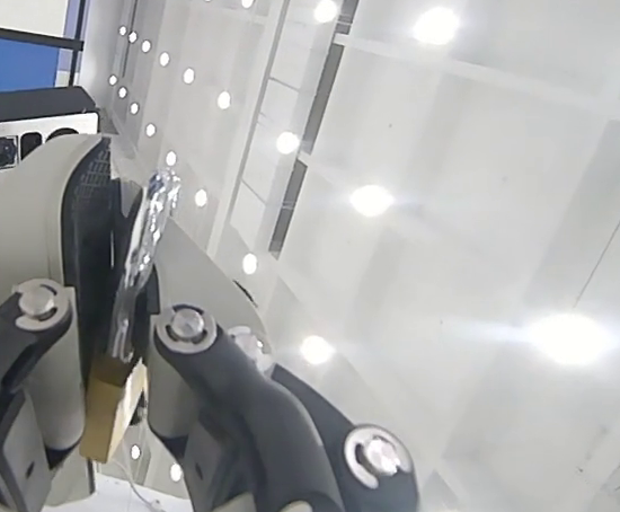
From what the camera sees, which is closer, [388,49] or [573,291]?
[573,291]

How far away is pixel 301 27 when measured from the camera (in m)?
10.23

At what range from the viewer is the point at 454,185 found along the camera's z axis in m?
7.73

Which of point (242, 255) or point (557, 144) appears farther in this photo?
point (242, 255)

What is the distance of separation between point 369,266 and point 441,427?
233.1 cm

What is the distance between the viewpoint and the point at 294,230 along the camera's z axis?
10128 millimetres

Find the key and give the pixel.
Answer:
[147, 247]

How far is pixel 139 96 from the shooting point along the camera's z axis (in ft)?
41.29

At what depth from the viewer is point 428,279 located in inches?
317.51

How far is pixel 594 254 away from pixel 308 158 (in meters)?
4.72

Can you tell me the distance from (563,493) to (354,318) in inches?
132.54

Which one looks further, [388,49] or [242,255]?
[242,255]

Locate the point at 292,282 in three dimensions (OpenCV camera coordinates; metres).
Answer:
(-0.311, 0.469, 10.151)

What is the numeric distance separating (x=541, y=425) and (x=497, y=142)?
3173mm

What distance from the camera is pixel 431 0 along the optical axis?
783.8 cm

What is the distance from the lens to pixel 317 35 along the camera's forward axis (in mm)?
9710

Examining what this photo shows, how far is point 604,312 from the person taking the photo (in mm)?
6410

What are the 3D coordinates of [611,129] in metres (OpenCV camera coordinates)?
(2.895, -1.269, 6.236)

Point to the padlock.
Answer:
(108,411)
